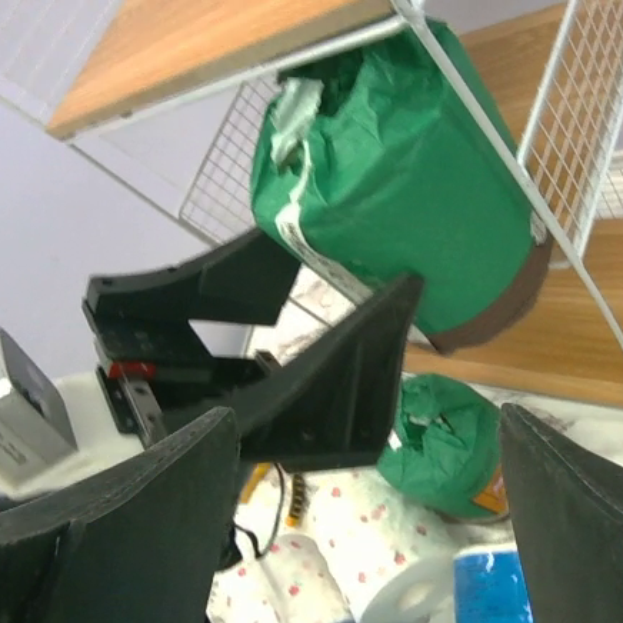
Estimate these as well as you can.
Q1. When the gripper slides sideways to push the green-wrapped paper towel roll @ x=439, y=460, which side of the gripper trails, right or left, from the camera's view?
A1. left

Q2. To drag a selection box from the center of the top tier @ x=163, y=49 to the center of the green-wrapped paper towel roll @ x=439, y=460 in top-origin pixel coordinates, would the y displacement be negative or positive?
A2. positive

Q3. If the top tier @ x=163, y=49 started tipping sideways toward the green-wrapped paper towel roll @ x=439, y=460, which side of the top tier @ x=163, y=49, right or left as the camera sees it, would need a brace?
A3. right

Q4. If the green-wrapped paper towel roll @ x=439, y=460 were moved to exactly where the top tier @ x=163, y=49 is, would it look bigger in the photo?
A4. yes

